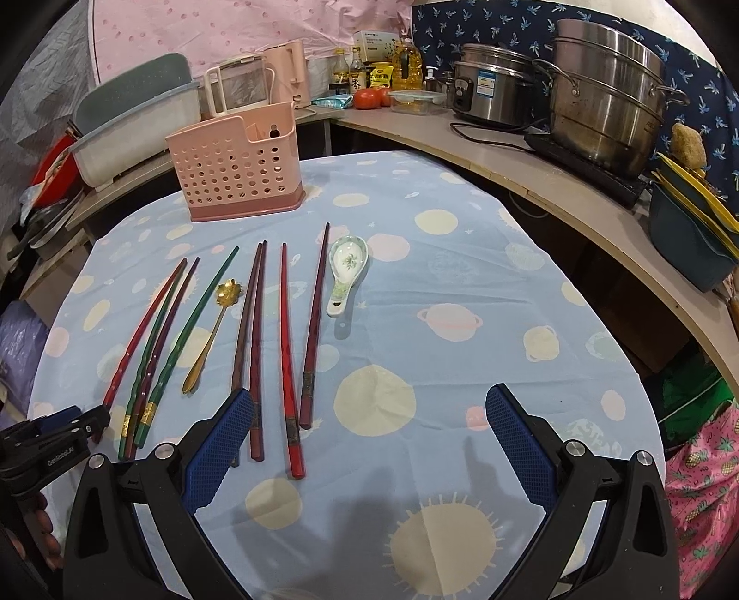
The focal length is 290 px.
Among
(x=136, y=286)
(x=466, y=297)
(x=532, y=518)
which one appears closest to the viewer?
(x=532, y=518)

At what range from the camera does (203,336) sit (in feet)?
0.729

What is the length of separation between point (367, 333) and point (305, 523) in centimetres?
14.6

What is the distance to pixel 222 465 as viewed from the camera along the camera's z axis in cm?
7.6

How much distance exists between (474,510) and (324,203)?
378mm

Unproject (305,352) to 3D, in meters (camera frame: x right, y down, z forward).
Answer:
(-0.050, 0.032, 0.211)

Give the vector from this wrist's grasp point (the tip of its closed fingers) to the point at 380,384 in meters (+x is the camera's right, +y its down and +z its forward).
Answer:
(0.005, 0.014, 0.064)

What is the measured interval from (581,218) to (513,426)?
37.7 centimetres

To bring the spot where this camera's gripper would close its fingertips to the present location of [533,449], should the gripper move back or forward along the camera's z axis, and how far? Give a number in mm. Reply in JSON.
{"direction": "back", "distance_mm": 58}

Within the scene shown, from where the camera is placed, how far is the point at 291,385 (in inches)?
7.46

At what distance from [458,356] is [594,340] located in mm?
147

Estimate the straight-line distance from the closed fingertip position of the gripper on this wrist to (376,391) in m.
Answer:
0.063

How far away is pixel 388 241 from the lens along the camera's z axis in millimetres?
305

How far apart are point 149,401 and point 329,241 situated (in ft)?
0.798

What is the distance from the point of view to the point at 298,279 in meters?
0.267

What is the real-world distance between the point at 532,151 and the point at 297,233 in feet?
1.841

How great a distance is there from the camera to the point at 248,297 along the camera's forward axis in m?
0.248

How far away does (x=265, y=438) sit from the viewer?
16.5cm

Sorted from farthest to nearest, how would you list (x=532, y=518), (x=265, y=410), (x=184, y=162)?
(x=184, y=162) > (x=265, y=410) > (x=532, y=518)

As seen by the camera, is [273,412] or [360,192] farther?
[360,192]

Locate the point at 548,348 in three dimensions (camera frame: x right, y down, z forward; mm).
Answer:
(150, 32, 208)

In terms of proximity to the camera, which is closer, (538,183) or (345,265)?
(345,265)

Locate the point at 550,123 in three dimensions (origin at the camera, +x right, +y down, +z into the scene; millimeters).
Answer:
(409, -427, 453)

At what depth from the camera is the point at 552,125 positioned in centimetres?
44.9

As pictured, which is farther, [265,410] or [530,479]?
[265,410]

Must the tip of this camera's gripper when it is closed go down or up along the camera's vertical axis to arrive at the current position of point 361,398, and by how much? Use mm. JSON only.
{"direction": "down", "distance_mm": 22}

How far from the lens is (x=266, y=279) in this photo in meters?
0.269
